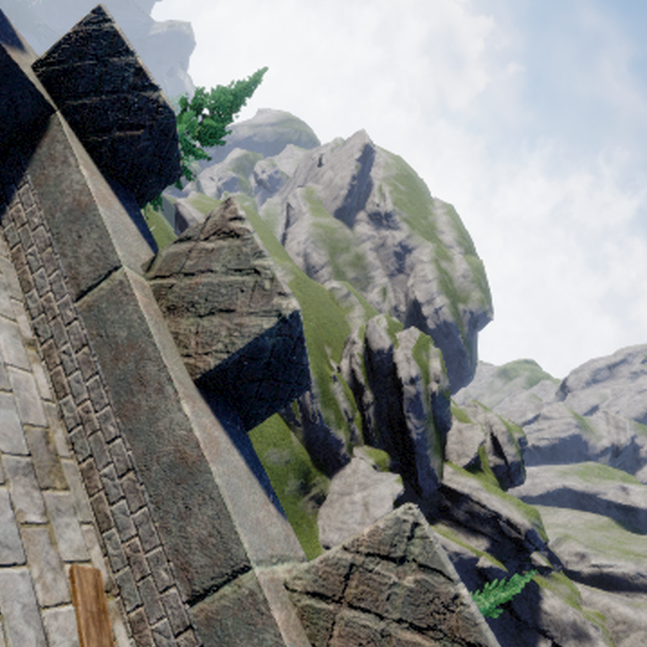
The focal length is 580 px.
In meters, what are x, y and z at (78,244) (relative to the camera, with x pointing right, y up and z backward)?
(-2.18, 0.69, -5.10)

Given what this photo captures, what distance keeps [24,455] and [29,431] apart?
9.9 inches

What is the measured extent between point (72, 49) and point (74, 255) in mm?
2301

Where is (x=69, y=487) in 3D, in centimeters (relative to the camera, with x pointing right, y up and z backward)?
(-190, -124, -417)

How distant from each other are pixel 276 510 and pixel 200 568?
884 mm

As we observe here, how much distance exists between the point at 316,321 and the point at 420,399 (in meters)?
15.1

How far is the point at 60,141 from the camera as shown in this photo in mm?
5649

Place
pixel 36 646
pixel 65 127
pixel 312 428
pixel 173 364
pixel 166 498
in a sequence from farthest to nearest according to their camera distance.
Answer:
pixel 312 428
pixel 65 127
pixel 173 364
pixel 166 498
pixel 36 646

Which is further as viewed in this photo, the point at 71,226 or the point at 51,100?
the point at 51,100

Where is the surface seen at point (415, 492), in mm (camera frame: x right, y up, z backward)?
(9651, -18170, -60459)

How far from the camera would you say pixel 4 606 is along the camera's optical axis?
307 cm

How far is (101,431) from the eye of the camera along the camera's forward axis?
4.35 meters

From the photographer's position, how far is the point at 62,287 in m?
5.02

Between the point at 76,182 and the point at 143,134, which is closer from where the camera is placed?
the point at 76,182

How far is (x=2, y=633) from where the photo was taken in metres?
2.96

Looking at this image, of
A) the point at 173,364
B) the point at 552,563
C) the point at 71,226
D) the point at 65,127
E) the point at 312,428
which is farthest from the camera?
the point at 552,563

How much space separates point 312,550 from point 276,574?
47986mm

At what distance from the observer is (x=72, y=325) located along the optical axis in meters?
4.83

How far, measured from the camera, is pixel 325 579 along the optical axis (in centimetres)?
369

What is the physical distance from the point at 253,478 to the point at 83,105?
4.13 metres

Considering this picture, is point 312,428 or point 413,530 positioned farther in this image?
point 312,428

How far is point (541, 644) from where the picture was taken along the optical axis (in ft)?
188

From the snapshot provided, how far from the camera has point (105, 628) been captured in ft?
11.5
